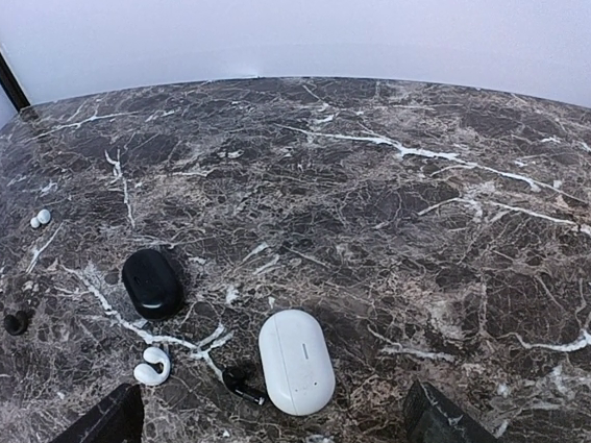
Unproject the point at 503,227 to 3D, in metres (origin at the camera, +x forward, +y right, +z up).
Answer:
(0.256, 0.168, -0.005)

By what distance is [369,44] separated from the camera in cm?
42.3

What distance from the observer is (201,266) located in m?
0.275

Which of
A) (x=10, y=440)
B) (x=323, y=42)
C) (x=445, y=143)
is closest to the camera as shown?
(x=10, y=440)

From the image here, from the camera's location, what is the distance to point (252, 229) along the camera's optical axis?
29.1 cm

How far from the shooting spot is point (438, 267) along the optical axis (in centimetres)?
24.4

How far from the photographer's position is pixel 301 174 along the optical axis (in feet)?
1.073

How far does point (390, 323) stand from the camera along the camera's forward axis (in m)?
0.222

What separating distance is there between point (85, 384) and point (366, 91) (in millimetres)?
417

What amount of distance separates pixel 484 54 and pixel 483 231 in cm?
27.2

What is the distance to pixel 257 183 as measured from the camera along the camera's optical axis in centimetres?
32.6

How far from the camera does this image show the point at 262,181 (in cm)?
32.8

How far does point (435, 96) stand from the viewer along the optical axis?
38.7 centimetres

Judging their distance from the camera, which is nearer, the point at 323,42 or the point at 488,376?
the point at 488,376

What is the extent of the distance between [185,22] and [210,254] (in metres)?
0.378

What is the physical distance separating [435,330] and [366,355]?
48 mm

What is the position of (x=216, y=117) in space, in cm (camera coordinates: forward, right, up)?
(41.8, -9.6, 12.8)

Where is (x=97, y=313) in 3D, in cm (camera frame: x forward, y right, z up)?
(25.6, -16.2, -7.6)

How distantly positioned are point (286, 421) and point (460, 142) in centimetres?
29.5

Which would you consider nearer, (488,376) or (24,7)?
(488,376)

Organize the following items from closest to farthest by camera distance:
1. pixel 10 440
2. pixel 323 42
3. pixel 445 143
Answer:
1. pixel 10 440
2. pixel 445 143
3. pixel 323 42

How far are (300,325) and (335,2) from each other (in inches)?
15.20

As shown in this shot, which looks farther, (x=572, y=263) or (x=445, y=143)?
(x=445, y=143)
